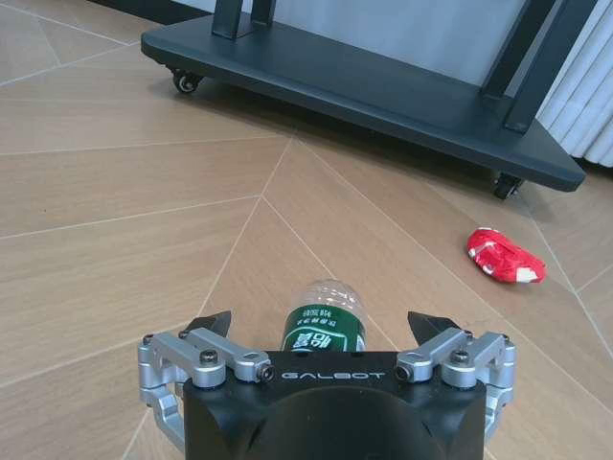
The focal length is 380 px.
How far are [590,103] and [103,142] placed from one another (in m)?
0.886

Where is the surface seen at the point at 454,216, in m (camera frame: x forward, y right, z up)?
(0.528, 0.215, 0.022)

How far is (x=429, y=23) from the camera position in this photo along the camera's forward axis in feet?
2.802

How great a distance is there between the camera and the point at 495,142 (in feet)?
1.823

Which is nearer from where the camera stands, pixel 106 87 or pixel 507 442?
pixel 507 442

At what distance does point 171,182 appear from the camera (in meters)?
0.423

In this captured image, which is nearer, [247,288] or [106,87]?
[247,288]

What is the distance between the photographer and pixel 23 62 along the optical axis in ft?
1.897

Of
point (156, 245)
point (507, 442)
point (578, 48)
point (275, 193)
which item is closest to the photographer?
point (507, 442)

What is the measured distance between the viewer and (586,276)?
0.490 meters

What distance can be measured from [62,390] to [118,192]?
21.6 cm

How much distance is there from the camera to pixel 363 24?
87.7 centimetres

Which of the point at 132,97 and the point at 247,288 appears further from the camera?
the point at 132,97

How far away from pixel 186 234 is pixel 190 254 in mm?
28

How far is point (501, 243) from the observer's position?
0.429m

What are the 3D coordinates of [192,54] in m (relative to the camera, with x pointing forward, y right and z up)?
(0.550, -0.162, 0.262)

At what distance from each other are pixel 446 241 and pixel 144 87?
0.530m

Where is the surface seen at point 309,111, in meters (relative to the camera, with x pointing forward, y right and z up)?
(0.703, 0.014, 0.225)

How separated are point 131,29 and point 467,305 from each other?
0.918m

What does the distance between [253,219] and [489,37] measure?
2.567 ft

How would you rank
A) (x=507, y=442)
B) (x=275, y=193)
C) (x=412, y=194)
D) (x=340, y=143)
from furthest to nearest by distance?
(x=340, y=143) > (x=412, y=194) > (x=275, y=193) > (x=507, y=442)

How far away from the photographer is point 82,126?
471mm

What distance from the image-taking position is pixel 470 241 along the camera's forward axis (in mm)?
450
